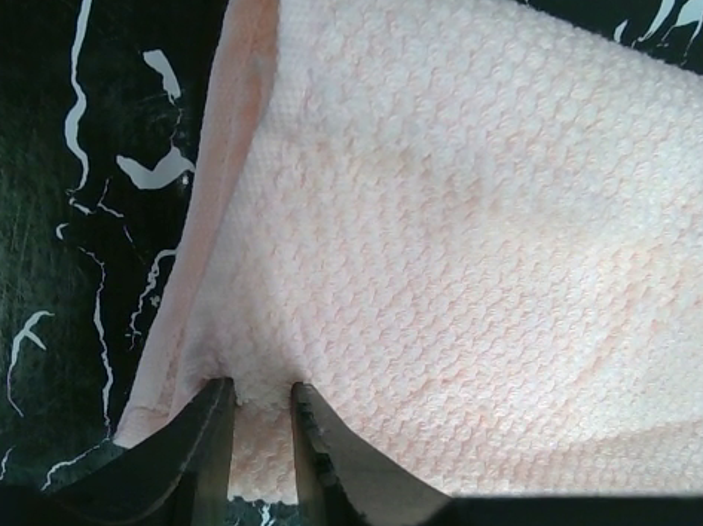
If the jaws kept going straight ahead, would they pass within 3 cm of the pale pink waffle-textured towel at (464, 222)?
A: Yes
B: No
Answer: B
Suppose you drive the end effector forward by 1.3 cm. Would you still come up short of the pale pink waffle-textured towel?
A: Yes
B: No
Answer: A
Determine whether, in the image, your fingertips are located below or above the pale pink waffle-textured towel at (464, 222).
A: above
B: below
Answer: B
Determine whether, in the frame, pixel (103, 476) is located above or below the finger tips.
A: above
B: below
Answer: B
